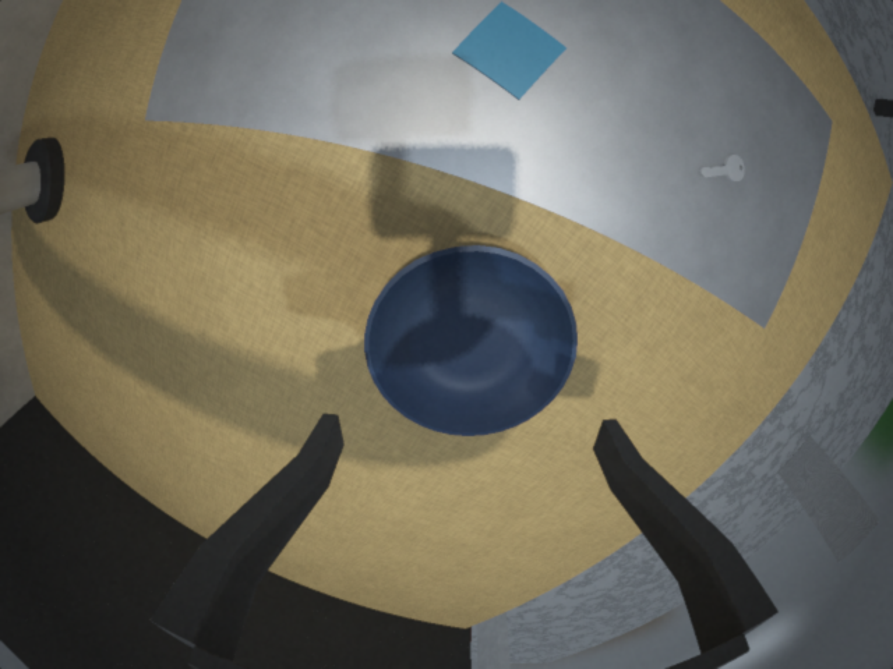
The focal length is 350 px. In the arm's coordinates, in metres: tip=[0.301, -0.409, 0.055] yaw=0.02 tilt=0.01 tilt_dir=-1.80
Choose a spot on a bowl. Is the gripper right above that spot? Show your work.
Bowl: at (470, 340)
Where the gripper would land: (466, 333)
Error right in the picture ≈ 0.003 m
Error up in the picture ≈ -0.005 m
Picture right, in the arm's axes = (cos(yaw), sin(yaw)) = (cos(0.02), sin(0.02)) = (1.000, 0.020)
Picture up, in the arm's axes = (-sin(yaw), cos(yaw)) = (-0.020, 1.000)
Move = error right × picture right + error up × picture up = 0.003 × (1.000, 0.020) + (-0.005) × (-0.020, 1.000) = (0.003, -0.005) m
Goal = tip + move = (0.301, -0.409) + (0.003, -0.005) = (0.304, -0.414) m
Distance to move = √(0.003² + (-0.005)²) = 0.006 m
Lined up (within 0.02 m)? 0.006 < 0.02, so yes
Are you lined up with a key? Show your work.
Key: at (727, 169)
Where the gripper would land: (466, 333)
Error right in the picture ≈ 0.173 m
Error up in the picture ≈ 0.129 m
Picture right, in the arm's axes = (cos(yaw), sin(yaw)) = (cos(0.02), sin(0.02)) = (1.000, 0.020)
Picture up, in the arm's axes = (-sin(yaw), cos(yaw)) = (-0.020, 1.000)
Move = error right × picture right + error up × picture up = 0.173 × (1.000, 0.020) + 0.129 × (-0.020, 1.000) = (0.170, 0.132) m
Goal = tip + move = (0.301, -0.409) + (0.170, 0.132) = (0.471, -0.277) m
Distance to move = √(0.170² + 0.132²) = 0.215 m
Lined up (within 0.02 m)? 0.215 ≥ 0.02, so no
